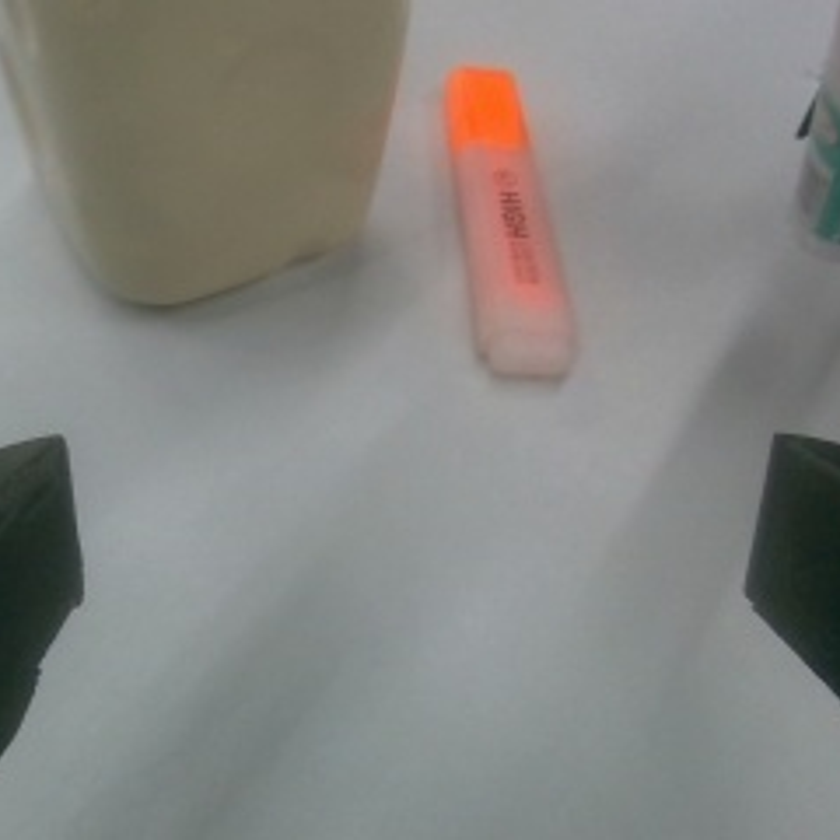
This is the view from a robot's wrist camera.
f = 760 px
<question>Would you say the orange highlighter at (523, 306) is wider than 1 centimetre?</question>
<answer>yes</answer>
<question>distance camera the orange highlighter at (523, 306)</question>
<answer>19.7 centimetres</answer>
